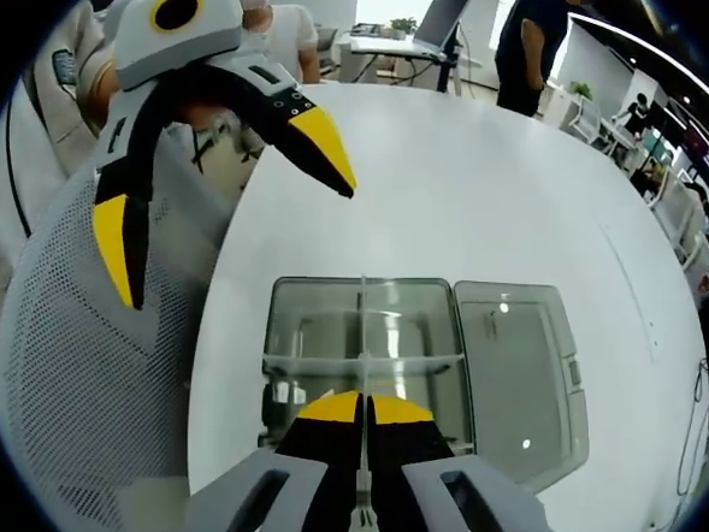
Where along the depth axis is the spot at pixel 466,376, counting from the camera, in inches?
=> ~5.1 in
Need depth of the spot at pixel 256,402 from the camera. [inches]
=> ~6.1 in
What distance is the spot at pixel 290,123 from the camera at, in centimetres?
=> ~10.3 cm
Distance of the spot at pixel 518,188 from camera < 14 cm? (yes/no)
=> no
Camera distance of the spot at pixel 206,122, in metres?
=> ~0.138 m
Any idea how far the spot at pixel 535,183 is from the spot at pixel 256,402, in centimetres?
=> ~46.8 cm
